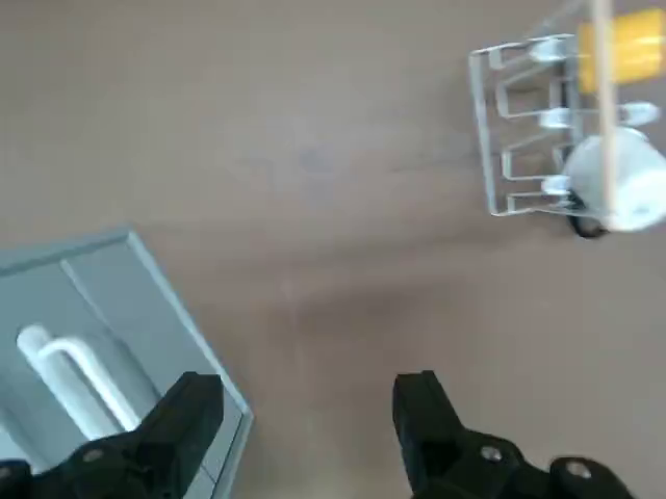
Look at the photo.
At what distance from the camera does the spot at pixel column 96, row 177 appear?
A: 35.2 inches
B: 14.2 inches
C: 9.1 inches
D: 22.4 inches
-> D
please estimate depth for the spot at pixel column 475, row 232
A: 23.2 inches
B: 39.5 inches
C: 67.2 inches
-> A
Let me know the depth of the spot at pixel column 518, row 368.
A: 24.7 inches
B: 5.7 inches
C: 11.9 inches
D: 2.7 inches
-> A
Guess how far the handle @ column 62, row 364 is from the lens.
A: 3.6 inches
B: 13.6 inches
C: 7.0 inches
-> B
